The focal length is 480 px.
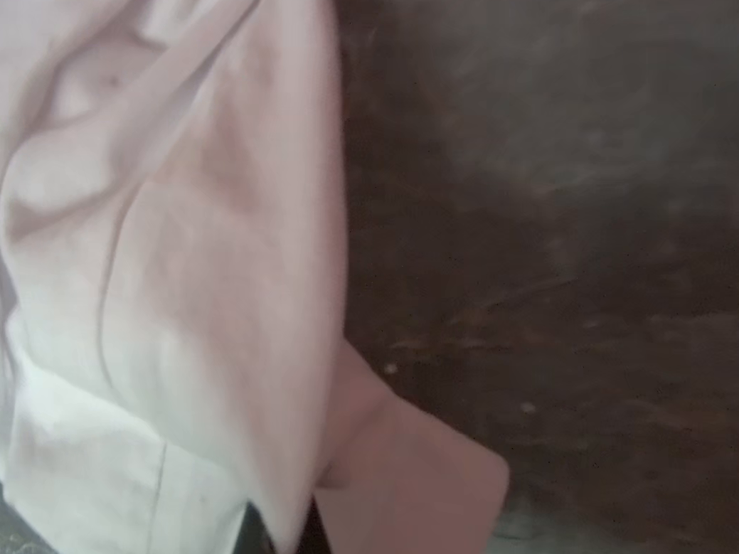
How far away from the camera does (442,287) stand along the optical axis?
15.0cm

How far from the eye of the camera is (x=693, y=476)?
149mm

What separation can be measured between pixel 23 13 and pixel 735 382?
0.709 feet

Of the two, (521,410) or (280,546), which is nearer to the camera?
(280,546)

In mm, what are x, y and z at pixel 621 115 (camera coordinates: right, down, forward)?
(69, -43, 149)

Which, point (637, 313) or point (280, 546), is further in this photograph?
point (637, 313)

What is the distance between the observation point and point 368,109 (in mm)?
150

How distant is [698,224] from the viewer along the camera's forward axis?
149mm

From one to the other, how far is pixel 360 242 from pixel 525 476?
7.6cm

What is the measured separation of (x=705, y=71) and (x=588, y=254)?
5.6 centimetres

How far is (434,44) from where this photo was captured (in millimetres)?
149

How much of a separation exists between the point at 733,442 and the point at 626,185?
0.220 feet

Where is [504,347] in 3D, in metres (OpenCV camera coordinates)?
(0.037, 0.018, 0.150)

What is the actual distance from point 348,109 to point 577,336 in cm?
9.0

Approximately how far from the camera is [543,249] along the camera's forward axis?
15.0 centimetres

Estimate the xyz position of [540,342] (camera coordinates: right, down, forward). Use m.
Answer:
(0.046, 0.016, 0.150)

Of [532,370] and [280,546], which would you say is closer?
[280,546]

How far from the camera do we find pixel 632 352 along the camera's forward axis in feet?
0.490

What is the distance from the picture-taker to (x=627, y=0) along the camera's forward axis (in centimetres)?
14.8

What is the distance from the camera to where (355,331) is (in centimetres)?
15.1

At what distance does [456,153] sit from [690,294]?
70mm
